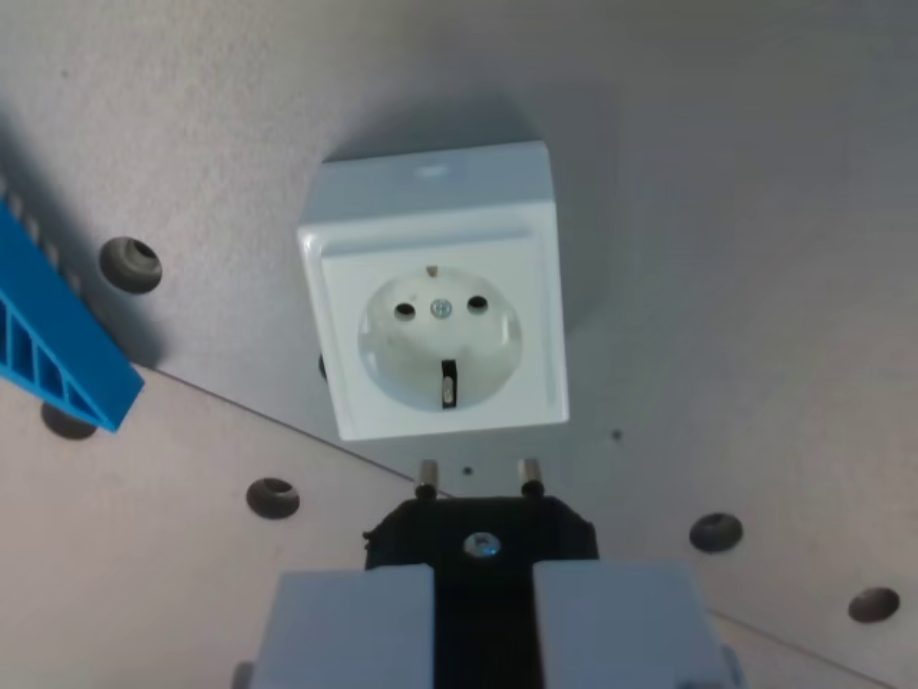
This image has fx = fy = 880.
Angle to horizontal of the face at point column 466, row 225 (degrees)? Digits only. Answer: 35
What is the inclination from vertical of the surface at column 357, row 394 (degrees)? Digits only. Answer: 84
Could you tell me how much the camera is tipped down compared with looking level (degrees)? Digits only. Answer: 61
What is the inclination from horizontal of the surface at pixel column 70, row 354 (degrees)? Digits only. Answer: 89
